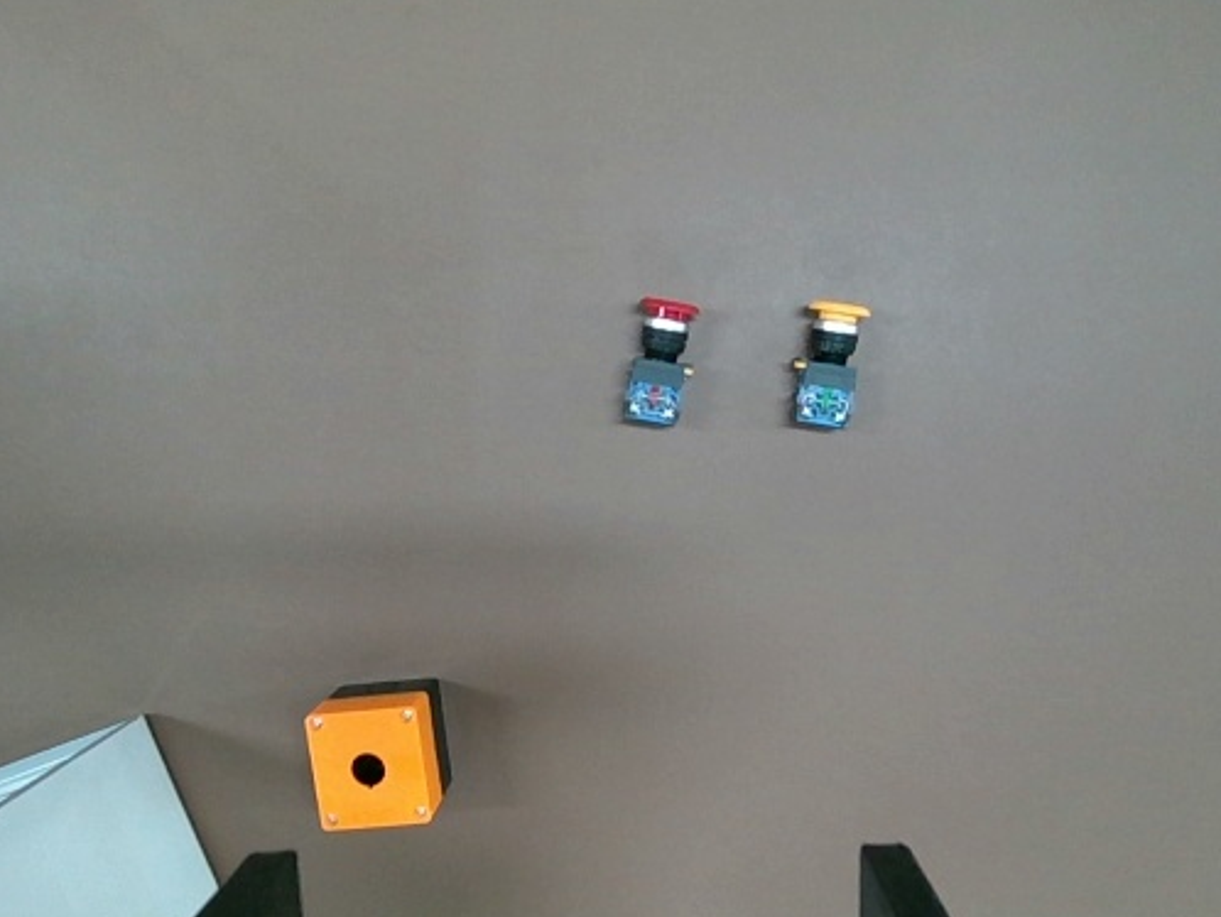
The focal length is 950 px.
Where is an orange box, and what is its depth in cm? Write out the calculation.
Location: (378, 734)
Endpoints: (369, 686), (388, 824)
Apparent span = sqrt((388 - 369)**2 + (824 - 686)**2) = 139 px
True span ~ 9.0 cm
Distance = focal length * true span / apparent span = 950 * 9.0 / 139 = 61.5 cm
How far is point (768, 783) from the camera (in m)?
0.661
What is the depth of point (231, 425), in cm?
63.3
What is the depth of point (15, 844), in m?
0.509
